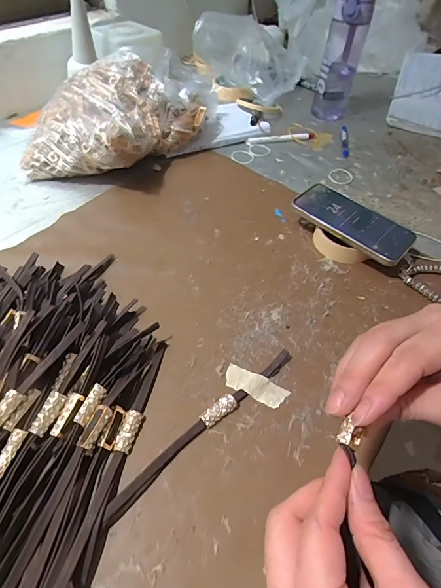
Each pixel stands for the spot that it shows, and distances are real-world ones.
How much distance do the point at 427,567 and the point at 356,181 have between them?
53.0 cm

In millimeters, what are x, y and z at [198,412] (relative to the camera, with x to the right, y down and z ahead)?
(-20, 109, 337)

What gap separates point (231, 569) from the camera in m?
0.26

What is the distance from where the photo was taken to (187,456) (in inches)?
12.25

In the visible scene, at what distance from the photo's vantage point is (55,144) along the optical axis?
52.7cm

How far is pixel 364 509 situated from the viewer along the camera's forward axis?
0.18 metres

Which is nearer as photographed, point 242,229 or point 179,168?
point 242,229

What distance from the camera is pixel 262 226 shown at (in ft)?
1.70

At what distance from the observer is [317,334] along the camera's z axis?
1.319ft

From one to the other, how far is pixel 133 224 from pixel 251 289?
198 millimetres

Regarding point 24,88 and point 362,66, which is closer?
point 24,88

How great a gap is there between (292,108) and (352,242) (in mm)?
483

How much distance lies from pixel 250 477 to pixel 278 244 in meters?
0.30

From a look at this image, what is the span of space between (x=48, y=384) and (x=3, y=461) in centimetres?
6.3

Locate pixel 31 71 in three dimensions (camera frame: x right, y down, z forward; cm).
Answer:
(-36.3, -42.5, 69.8)

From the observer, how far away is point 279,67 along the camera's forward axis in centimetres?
83.4

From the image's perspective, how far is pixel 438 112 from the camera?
2.555ft

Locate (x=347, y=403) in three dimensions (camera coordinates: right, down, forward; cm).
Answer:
(7.1, 6.1, 20.3)

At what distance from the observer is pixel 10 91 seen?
69.4 centimetres

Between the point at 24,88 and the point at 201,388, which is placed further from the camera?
the point at 24,88

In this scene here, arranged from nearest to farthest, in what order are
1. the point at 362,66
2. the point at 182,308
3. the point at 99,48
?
the point at 182,308
the point at 99,48
the point at 362,66

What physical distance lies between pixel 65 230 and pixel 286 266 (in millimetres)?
295

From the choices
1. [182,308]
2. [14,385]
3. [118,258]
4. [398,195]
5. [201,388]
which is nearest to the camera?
[14,385]
